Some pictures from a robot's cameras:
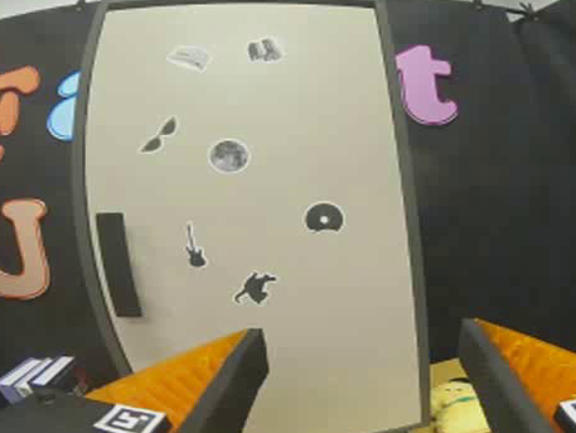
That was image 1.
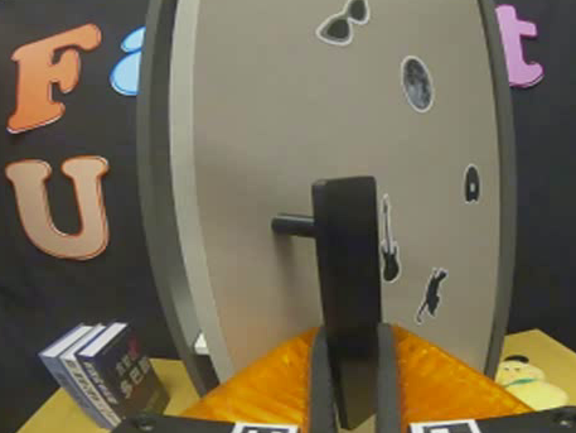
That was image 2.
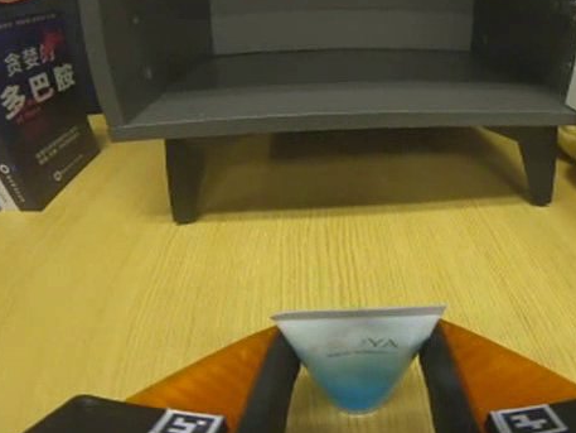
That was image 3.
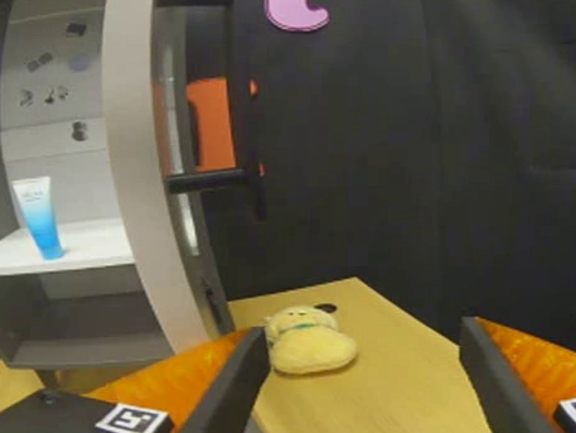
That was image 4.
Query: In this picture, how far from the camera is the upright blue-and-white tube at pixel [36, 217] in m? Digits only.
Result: 0.546
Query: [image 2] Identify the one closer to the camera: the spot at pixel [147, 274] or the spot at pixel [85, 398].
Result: spot at pixel [85, 398]
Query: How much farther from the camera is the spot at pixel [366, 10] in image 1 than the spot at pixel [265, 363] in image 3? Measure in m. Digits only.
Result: 0.350
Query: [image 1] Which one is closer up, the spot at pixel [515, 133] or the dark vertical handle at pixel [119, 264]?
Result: dark vertical handle at pixel [119, 264]
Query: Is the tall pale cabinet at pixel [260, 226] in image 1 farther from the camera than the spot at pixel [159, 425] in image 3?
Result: yes
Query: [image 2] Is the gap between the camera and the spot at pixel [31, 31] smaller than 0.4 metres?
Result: no
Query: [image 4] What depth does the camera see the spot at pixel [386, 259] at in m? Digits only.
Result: 1.257
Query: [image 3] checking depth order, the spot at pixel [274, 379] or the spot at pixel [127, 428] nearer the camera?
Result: spot at pixel [127, 428]
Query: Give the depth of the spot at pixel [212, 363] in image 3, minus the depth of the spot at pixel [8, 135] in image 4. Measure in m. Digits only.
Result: -0.644
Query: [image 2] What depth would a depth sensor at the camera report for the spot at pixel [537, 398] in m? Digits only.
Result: 0.603
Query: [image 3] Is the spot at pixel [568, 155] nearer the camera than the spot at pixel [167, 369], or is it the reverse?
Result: spot at pixel [167, 369]
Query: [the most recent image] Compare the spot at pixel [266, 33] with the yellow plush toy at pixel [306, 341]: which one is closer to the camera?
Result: yellow plush toy at pixel [306, 341]
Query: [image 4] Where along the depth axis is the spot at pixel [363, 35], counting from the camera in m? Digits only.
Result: 1.102
